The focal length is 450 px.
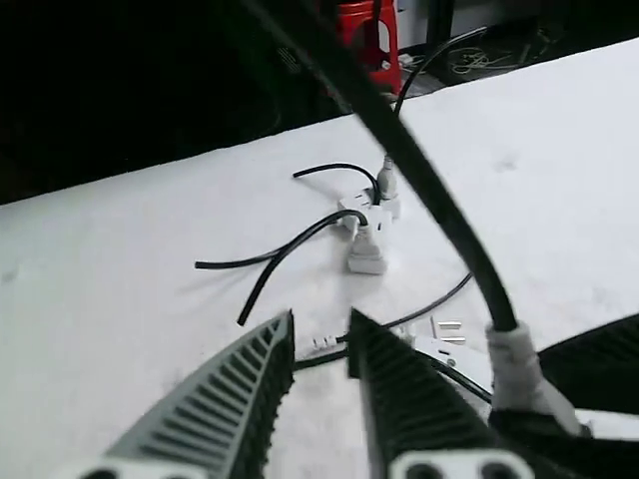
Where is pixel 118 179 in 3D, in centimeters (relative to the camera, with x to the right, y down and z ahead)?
(-24.4, -7.4, 54.5)

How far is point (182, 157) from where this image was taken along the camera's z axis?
0.578 metres

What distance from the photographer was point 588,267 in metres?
0.329

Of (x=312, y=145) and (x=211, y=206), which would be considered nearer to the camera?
(x=211, y=206)

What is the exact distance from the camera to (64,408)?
304 mm

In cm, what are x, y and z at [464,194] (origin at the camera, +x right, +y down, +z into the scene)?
(13.3, -4.3, 41.9)

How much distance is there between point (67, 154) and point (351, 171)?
345mm

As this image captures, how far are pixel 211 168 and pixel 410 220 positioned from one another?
25.6 cm

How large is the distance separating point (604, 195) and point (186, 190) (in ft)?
1.344

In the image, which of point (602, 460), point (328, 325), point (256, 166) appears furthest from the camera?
point (256, 166)

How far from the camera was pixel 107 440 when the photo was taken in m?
0.281

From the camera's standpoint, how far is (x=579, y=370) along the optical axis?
11.7 cm

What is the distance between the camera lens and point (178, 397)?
0.301ft

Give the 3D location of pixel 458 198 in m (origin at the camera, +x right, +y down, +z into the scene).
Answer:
(0.127, -0.039, 0.416)

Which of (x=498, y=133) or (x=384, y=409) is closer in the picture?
(x=384, y=409)

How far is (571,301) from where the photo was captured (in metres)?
0.309

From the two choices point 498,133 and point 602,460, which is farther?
point 498,133

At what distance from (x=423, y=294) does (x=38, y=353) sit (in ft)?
0.972

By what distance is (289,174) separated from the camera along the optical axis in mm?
495

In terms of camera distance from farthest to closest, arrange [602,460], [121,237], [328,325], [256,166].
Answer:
1. [256,166]
2. [121,237]
3. [328,325]
4. [602,460]

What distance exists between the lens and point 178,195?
0.496m

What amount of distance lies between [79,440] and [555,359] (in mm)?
285

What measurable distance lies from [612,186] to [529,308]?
0.554ft
